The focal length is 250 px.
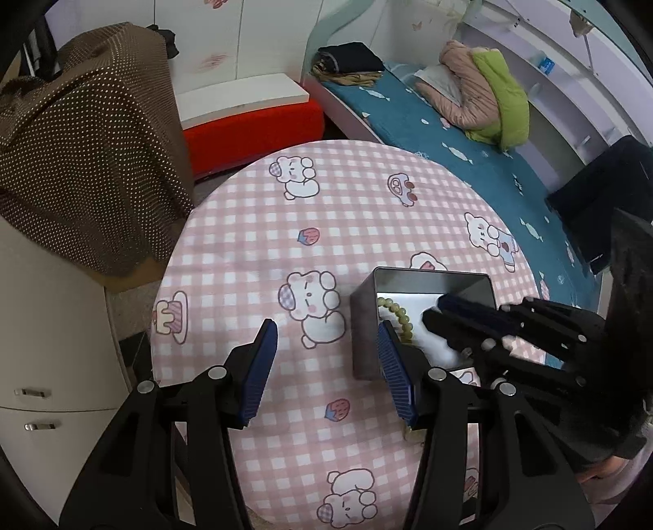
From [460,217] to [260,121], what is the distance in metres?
0.936

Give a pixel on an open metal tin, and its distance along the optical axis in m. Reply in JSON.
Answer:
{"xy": [429, 274], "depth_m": 0.222}

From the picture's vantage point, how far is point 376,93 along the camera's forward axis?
3.392 feet

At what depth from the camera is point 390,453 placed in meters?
0.194

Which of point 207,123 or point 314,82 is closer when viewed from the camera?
point 207,123

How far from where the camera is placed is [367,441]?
0.649ft

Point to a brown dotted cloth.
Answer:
(82, 143)

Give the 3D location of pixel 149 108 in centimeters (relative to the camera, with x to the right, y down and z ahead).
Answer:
(-39.0, -33.7, 36.4)

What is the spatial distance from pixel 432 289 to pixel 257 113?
101.7 cm

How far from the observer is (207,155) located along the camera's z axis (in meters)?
0.930

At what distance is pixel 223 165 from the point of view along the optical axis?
1026 mm

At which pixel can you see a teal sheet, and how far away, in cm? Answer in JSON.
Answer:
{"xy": [469, 163], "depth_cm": 94.4}

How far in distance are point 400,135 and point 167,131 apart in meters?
0.842

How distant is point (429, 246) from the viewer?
31.4cm

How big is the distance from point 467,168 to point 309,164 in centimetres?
90.2

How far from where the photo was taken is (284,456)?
177 millimetres

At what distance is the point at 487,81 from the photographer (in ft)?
2.723

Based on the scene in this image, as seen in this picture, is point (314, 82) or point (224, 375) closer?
point (224, 375)

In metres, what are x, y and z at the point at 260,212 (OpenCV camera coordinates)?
(-0.078, -0.059, 0.282)

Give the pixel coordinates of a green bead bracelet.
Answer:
(392, 316)

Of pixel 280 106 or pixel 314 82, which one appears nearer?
pixel 280 106
